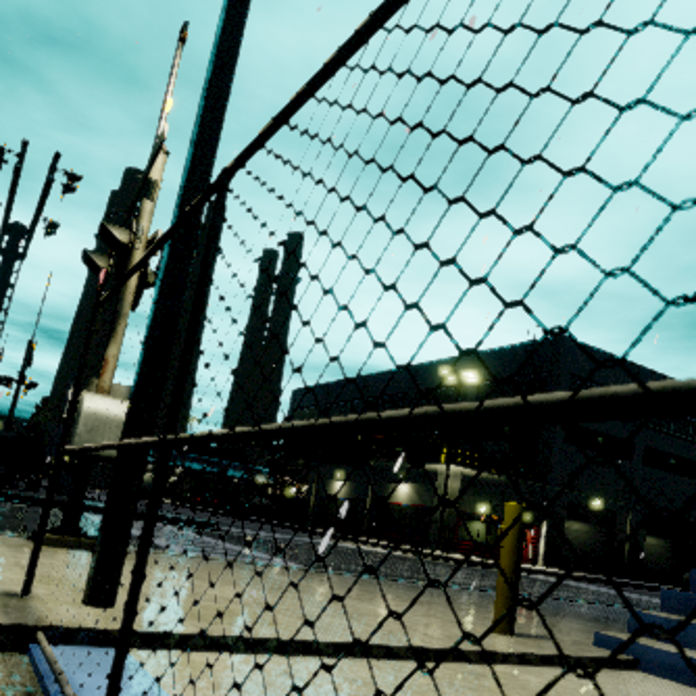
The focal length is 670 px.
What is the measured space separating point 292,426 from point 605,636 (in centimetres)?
593

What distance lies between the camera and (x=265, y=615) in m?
4.96

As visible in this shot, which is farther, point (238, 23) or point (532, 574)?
point (532, 574)

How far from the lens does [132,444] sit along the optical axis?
2.70 m

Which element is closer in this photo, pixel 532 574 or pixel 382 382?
pixel 532 574

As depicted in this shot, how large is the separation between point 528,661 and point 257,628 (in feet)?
7.37

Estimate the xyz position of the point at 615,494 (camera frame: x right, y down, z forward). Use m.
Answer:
(18.22, 10.12, 44.53)

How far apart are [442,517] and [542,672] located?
3173cm

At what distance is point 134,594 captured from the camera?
82.6 inches

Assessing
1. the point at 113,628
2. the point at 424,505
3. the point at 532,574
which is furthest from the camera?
the point at 424,505

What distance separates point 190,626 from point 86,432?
399 centimetres

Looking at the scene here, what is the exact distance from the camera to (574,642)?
6214mm

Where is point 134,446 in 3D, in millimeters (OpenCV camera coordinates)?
(-857, 408, 2686)

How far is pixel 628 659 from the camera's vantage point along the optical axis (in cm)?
570

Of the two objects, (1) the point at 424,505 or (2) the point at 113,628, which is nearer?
(2) the point at 113,628

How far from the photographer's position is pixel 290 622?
4.85 m

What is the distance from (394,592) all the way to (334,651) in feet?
14.2

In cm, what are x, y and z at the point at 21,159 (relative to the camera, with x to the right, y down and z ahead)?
(-841, -480, 1763)

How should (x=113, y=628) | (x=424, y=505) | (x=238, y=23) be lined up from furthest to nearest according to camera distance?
(x=424, y=505) > (x=238, y=23) > (x=113, y=628)

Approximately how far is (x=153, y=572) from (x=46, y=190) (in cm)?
1419

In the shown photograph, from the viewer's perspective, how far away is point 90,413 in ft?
24.8

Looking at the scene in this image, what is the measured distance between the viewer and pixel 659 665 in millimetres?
5601

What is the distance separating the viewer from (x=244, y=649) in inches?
158
